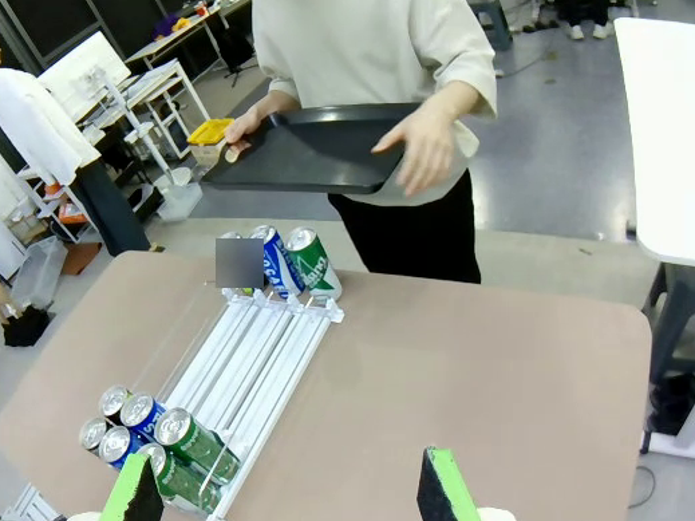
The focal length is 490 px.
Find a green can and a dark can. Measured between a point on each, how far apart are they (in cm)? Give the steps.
Green can: pixel (181, 433), depth ~ 55.2 cm
Dark can: pixel (125, 442), depth ~ 57.6 cm
Gap across the image ~ 8.4 cm
Depth gap = 57.6 - 55.2 = 2.4 cm
Total distance = sqrt(gap across the image**2 + depth gap**2) = sqrt(8.4**2 + 2.4**2) = 8.7 cm
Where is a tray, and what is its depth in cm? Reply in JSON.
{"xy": [315, 149], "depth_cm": 85.3}
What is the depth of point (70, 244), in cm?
354.6
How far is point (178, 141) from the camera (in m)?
3.731
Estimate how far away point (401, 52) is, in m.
0.747
